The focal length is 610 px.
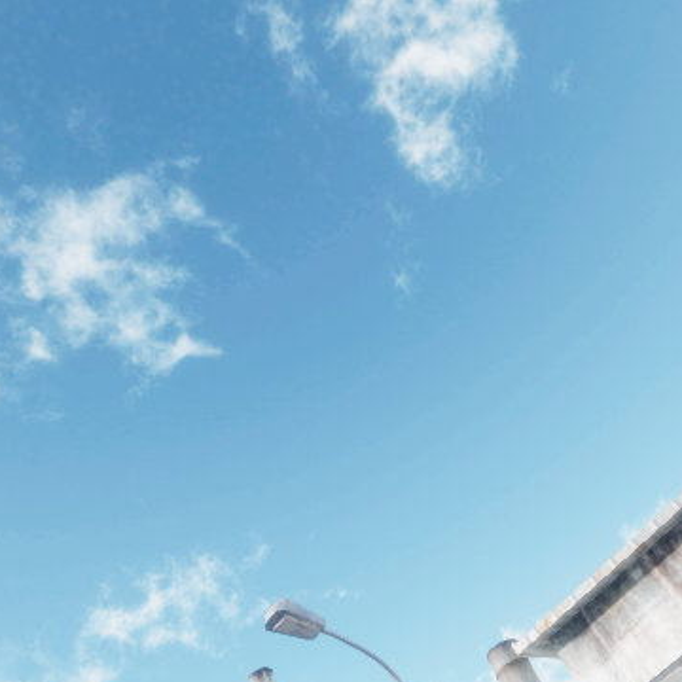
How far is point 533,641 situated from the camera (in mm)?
11700

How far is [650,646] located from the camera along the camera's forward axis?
1028 cm

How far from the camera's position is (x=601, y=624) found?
11.2 meters

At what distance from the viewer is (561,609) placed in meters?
11.5

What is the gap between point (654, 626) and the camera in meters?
10.4

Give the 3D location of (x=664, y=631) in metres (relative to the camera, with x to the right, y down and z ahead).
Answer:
(6.19, 5.58, 10.22)

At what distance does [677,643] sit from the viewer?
32.7ft

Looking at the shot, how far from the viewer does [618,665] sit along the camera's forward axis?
10563 mm

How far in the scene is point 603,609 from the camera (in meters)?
11.3

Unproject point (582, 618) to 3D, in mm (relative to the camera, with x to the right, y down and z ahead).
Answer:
(5120, 5882, 11518)

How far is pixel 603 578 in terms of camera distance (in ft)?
36.6
